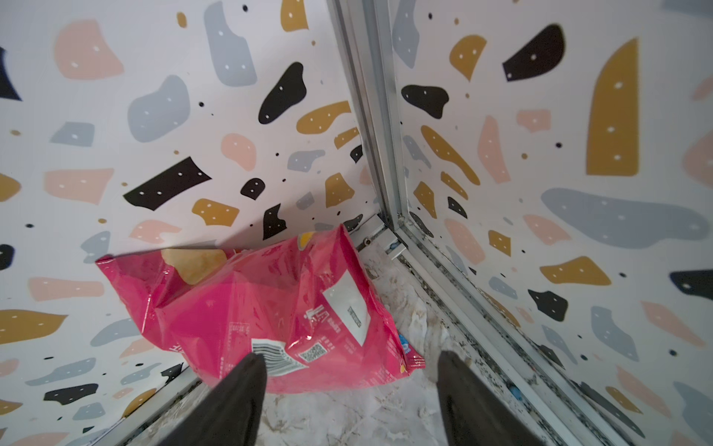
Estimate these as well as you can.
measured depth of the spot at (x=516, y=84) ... 135 mm
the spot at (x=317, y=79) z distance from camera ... 205 mm
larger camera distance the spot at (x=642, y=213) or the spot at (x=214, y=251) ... The spot at (x=214, y=251)
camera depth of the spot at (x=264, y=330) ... 153 mm
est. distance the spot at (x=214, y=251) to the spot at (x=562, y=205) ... 290 mm
